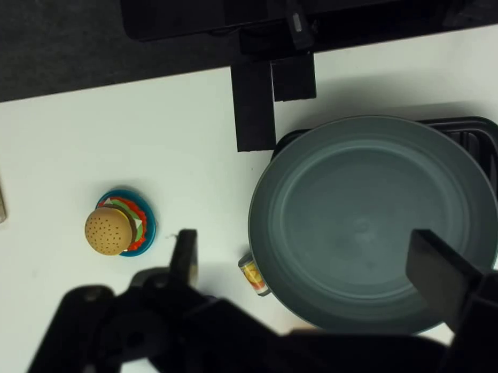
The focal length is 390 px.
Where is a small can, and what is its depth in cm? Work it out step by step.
Position in the image: (247, 263)
Edge pixels: (243, 257), (263, 296)
Span in pixels = sqrt((263 - 243)^2 + (296 - 257)^2) = 44 px
Real span: about 5.6 cm
Distance from the camera = focal length * real span / span in pixels = 390 * 5.6 / 44 = 49.6 cm
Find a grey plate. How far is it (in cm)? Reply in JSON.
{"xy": [372, 179], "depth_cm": 44.7}
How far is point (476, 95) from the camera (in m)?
0.423
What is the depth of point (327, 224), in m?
0.471
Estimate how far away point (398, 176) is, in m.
0.438
